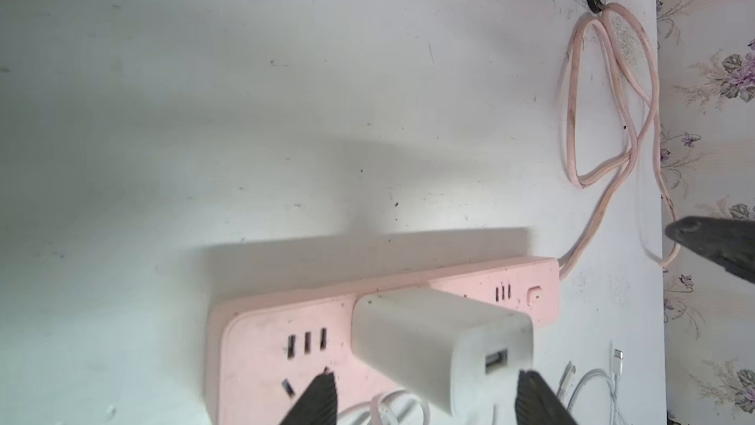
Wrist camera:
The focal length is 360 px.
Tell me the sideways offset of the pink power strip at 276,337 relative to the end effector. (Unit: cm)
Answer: Left 5.6 centimeters.
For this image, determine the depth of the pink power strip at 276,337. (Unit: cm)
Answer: 13.2 centimeters.
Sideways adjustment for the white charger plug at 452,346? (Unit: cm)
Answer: Right 0.7 centimeters.
